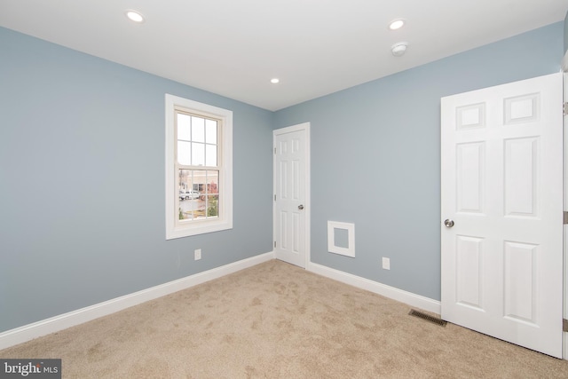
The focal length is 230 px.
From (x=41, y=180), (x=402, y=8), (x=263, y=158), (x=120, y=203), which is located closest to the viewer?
(x=402, y=8)

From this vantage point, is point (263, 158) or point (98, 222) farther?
point (263, 158)

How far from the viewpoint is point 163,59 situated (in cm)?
231

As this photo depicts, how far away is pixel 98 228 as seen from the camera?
90.4 inches

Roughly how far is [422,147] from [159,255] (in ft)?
10.5

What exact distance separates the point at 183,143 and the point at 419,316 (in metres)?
3.33

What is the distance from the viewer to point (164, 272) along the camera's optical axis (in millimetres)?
2756

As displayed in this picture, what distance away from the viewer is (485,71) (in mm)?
2090

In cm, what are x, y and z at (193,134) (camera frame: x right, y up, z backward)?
(-122, 75, -312)

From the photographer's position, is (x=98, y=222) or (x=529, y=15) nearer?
(x=529, y=15)

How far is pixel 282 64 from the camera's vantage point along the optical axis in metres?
2.42

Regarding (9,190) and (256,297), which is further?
(256,297)

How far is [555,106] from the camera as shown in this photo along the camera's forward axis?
1713 millimetres

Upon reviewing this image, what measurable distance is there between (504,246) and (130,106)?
12.5 ft

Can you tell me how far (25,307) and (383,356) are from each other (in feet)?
9.70

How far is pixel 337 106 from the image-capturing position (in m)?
3.14

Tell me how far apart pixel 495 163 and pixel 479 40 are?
43.2 inches

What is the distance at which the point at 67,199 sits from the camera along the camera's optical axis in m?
2.12

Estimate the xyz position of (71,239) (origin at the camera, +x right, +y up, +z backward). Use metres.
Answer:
(-1.99, -0.46, -2.15)

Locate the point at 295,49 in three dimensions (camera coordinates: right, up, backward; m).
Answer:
(0.10, 1.31, -2.15)

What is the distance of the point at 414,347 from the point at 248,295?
1.72 m

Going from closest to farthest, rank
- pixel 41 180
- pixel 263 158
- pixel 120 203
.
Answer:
pixel 41 180, pixel 120 203, pixel 263 158

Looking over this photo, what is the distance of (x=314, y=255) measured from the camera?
3447 millimetres
